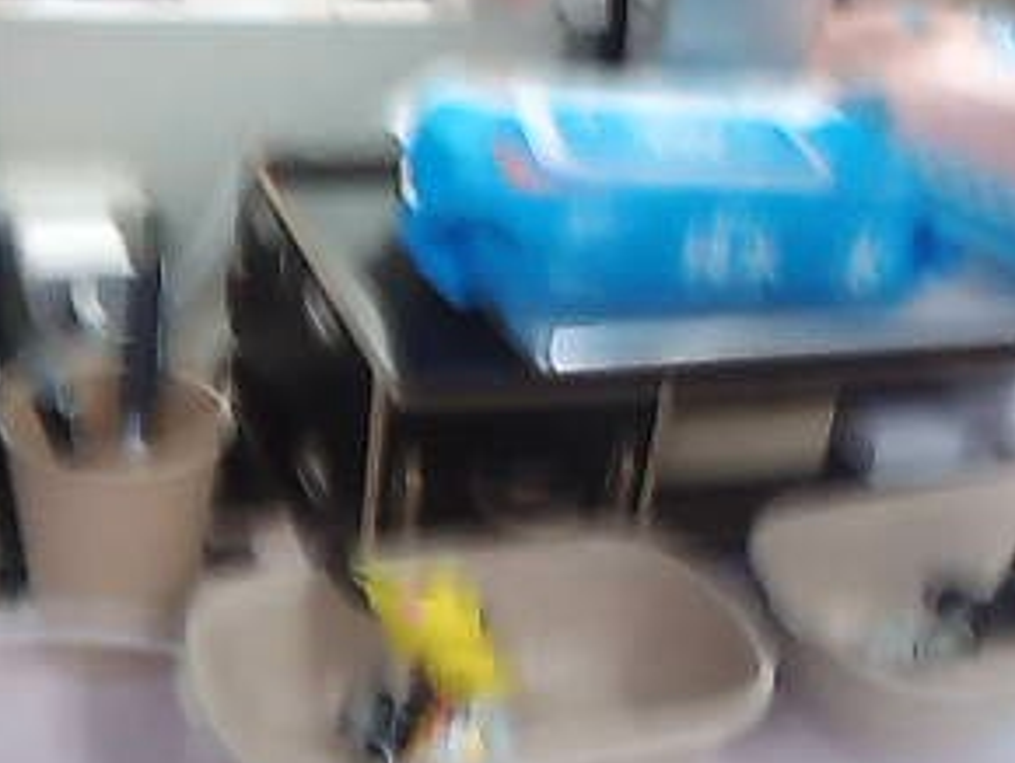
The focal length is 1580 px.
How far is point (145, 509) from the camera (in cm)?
50.8
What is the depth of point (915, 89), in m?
0.68
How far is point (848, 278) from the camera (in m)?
0.60
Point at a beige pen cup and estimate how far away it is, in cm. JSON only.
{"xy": [110, 512], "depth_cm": 50.5}
